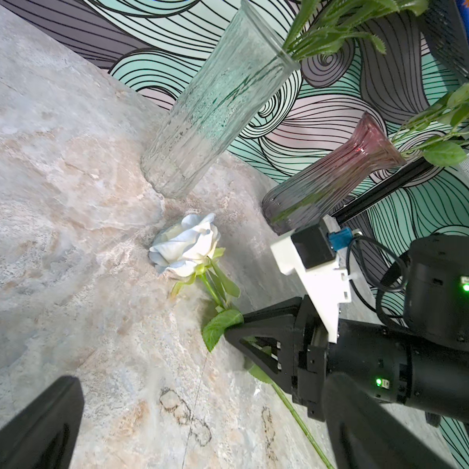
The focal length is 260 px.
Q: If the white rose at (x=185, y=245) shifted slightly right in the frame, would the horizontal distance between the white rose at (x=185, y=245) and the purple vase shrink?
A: yes
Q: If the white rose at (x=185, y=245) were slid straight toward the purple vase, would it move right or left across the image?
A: right
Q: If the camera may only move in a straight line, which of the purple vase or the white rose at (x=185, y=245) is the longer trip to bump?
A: the purple vase
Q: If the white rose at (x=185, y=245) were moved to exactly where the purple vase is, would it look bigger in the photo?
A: no
